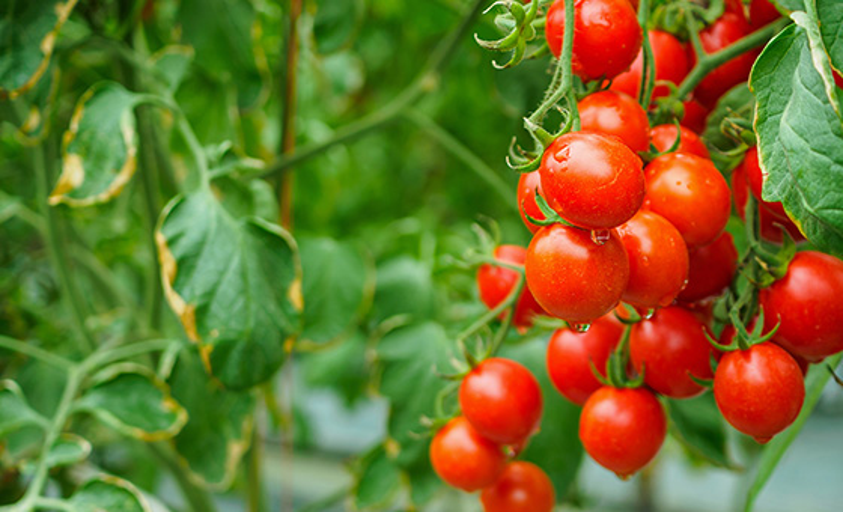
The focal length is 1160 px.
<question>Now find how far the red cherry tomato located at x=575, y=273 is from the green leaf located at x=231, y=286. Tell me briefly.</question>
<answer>16.5 cm or so.</answer>
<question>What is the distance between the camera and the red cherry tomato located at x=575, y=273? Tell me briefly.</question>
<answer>Roughly 30.6 cm from the viewpoint.</answer>
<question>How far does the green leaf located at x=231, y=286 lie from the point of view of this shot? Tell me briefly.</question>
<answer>The camera is 42.7 cm from the green leaf located at x=231, y=286.</answer>
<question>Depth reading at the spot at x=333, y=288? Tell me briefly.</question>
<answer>Its depth is about 54.2 cm.</answer>
